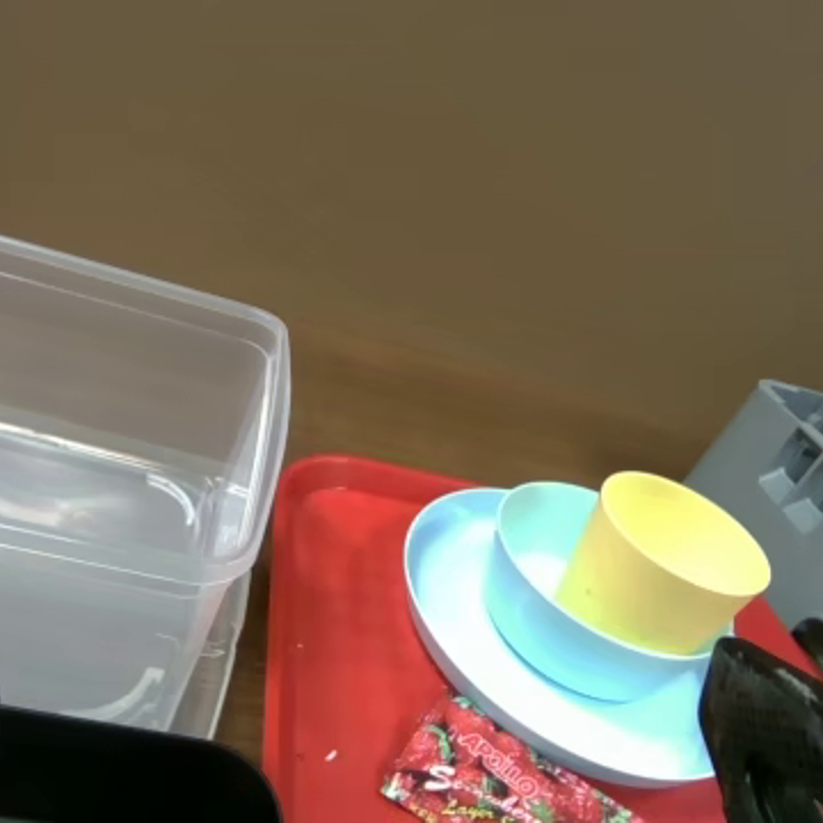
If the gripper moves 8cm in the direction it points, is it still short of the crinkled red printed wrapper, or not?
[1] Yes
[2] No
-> 1
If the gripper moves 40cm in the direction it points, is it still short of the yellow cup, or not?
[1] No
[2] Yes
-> 1
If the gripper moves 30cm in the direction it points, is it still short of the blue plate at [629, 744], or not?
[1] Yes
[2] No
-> 2
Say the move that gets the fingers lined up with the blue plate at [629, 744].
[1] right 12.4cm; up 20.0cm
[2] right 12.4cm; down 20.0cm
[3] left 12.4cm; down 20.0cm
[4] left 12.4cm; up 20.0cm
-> 2
